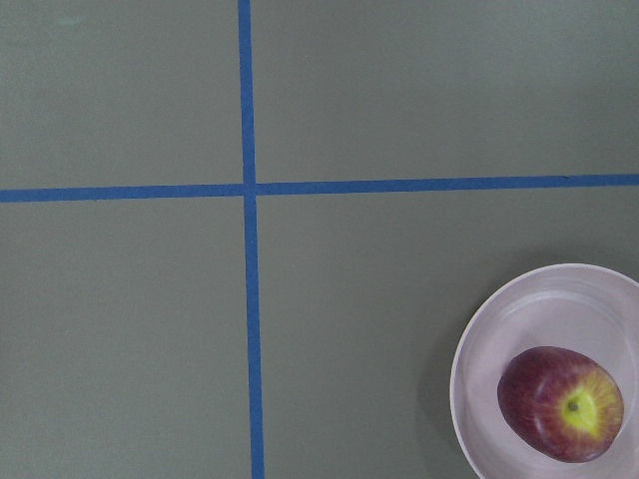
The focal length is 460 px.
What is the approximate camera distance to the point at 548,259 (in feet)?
1.28

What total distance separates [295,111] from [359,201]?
9.2 centimetres

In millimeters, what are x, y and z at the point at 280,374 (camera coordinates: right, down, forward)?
(-32, 108, 374)

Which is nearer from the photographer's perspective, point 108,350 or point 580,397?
point 580,397

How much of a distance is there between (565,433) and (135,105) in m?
0.40

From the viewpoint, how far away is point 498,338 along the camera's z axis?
1.239ft

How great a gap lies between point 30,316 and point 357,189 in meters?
0.28

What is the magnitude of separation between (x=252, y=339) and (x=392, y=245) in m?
0.14

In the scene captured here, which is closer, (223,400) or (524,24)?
(223,400)

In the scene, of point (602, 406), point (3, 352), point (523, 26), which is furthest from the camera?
point (523, 26)

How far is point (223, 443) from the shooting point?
0.37 m

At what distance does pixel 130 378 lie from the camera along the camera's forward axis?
36.7cm

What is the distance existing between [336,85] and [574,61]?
0.679 ft

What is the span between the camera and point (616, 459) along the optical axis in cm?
37.1

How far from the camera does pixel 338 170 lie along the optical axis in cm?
38.3

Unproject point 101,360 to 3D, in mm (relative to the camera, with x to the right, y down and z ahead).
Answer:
(-173, 95, 367)

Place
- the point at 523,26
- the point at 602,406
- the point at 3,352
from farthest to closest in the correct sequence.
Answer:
the point at 523,26, the point at 3,352, the point at 602,406

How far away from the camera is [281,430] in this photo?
1.221 feet

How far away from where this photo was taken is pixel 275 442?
0.37 metres

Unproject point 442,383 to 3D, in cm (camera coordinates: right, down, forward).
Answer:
(10.1, 11.7, 38.0)

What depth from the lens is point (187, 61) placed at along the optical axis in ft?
1.25

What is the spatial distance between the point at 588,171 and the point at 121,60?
40.1 cm
